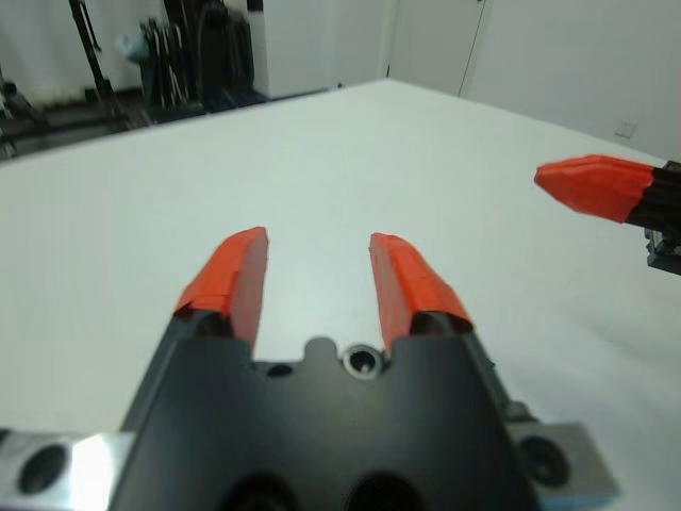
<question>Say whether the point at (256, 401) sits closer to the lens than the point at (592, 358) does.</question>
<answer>yes</answer>
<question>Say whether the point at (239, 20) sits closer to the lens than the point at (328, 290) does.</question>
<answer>no</answer>
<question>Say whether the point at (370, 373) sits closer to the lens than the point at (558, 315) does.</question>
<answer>yes</answer>
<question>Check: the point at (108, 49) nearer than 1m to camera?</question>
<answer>no</answer>
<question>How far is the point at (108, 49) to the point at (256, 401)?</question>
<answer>about 3.23m</answer>
